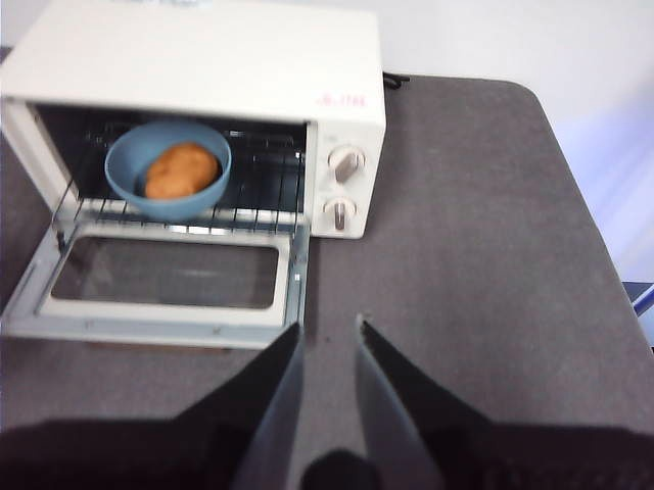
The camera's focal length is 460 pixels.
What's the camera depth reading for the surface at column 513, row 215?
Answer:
65.1 cm
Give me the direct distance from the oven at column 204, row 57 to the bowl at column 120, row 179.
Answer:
15.2 cm
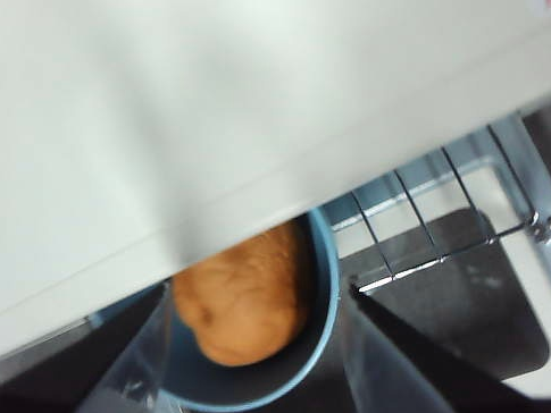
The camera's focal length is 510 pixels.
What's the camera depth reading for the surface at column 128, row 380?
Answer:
9.6 cm
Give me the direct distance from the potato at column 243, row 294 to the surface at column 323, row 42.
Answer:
12.1 cm
